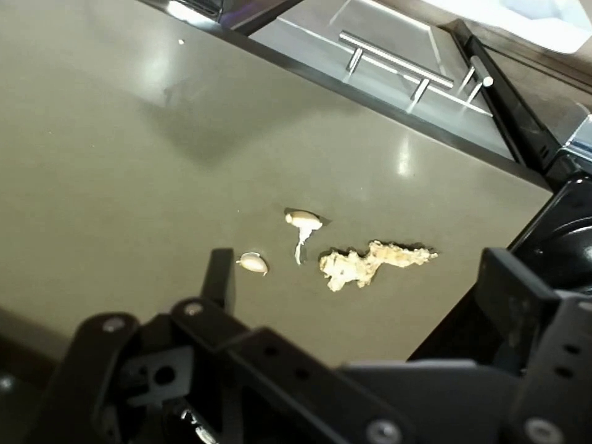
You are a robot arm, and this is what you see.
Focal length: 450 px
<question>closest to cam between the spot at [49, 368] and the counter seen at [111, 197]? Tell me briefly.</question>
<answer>Should be the counter seen at [111, 197].</answer>
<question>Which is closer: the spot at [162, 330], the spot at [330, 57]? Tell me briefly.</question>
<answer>Closer: the spot at [162, 330]</answer>
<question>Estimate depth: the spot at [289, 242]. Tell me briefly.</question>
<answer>Roughly 46.0cm.</answer>
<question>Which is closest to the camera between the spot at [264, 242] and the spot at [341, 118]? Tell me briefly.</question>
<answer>Pretty sure it's the spot at [341, 118].</answer>
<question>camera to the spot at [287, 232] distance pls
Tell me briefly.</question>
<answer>Estimated at 45.4cm.</answer>
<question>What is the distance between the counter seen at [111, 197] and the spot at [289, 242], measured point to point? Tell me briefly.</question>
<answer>That's roughly 19.9cm.</answer>
